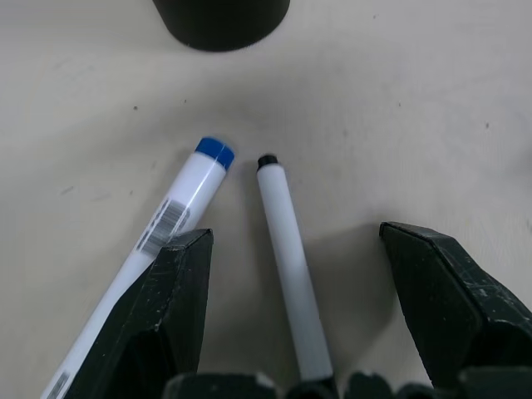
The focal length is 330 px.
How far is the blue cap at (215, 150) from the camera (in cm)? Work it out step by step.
Actual size ≈ 1.2 cm
Endpoints: (200, 141), (232, 160)
Apparent size = √((232 - 200)² + (160 - 141)²) = 37 px
Distance = focal length × actual size / apparent size = 330 × 1.2 / 37 = 10.7 cm
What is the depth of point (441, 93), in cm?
12.6
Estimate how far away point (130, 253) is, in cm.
10.9
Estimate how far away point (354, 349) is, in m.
0.094
